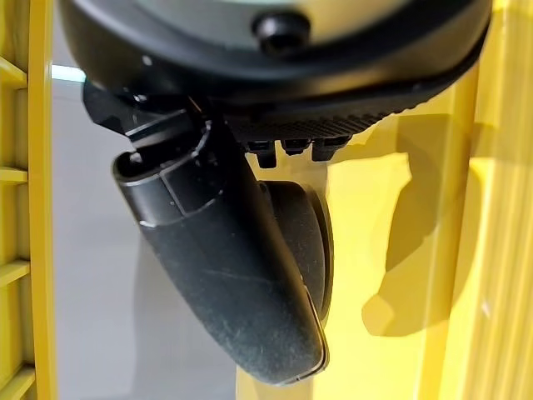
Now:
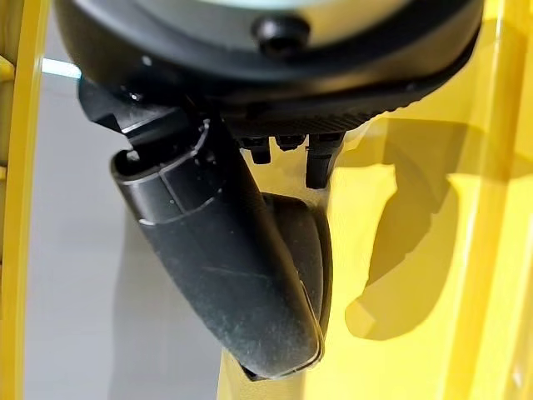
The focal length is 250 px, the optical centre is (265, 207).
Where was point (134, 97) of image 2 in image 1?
on the gripper
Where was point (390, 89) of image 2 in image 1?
on the gripper
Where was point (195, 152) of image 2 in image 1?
on the gripper
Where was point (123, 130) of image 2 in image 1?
on the gripper
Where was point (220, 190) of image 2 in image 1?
on the gripper
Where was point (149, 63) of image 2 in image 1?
on the gripper
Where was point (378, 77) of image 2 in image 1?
on the gripper
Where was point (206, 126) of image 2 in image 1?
on the gripper
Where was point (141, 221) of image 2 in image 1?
on the gripper
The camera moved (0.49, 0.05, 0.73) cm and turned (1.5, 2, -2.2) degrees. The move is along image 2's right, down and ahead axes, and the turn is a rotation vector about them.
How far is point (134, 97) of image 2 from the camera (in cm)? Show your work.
Match in image 1: it moves with the camera, so can't triangulate
Estimated depth ≈ 4.9 cm
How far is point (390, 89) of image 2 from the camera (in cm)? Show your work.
Match in image 1: it moves with the camera, so can't triangulate
Estimated depth ≈ 5.2 cm
